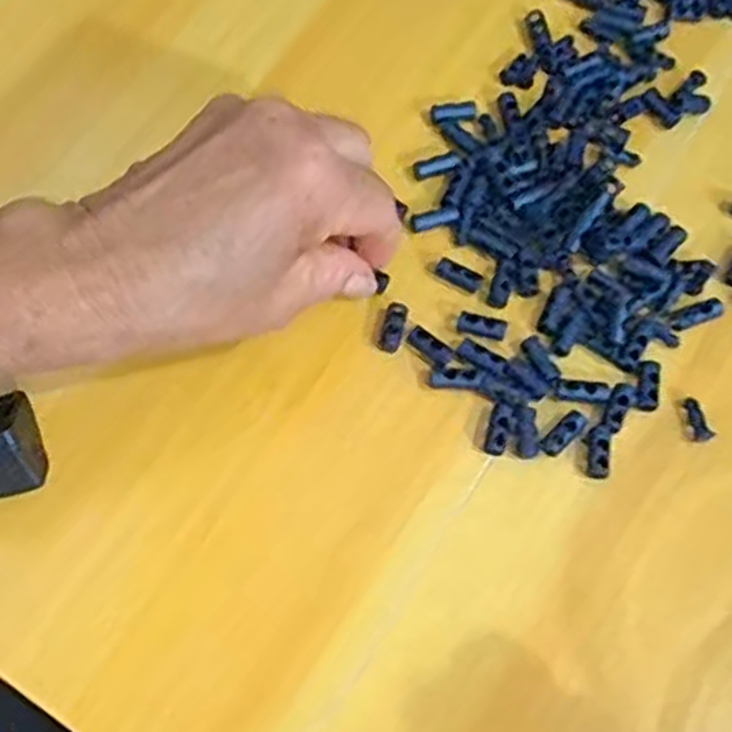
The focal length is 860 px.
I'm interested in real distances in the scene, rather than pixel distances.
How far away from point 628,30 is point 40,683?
357mm

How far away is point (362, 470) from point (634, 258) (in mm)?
135

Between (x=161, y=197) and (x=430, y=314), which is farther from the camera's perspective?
(x=430, y=314)

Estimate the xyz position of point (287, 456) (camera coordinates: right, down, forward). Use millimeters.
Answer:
(-29, 34, 313)

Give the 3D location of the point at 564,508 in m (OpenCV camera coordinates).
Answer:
(0.070, 0.051, 0.311)

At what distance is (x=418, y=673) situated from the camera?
0.28 meters

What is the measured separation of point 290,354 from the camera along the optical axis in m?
0.33

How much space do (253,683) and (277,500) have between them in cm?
6.5

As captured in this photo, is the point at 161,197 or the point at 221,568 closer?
the point at 161,197

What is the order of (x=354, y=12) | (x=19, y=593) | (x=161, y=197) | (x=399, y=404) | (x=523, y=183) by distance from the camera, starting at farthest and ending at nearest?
(x=354, y=12)
(x=523, y=183)
(x=399, y=404)
(x=19, y=593)
(x=161, y=197)

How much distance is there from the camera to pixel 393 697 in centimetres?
28.0

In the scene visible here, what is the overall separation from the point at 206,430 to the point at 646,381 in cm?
16.3

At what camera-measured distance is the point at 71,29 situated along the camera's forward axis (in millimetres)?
383

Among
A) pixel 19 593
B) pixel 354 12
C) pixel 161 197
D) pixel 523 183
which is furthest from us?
pixel 354 12

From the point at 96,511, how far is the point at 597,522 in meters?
0.18

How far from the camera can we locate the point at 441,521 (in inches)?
12.04

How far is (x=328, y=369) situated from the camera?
328mm

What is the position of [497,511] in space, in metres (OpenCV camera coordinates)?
(0.047, 0.052, 0.309)

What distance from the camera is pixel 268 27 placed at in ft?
1.31

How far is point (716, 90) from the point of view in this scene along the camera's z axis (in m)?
0.39

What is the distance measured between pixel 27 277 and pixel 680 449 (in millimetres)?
233

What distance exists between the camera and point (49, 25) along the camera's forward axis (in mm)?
383

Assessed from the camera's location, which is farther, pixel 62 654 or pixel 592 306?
pixel 592 306
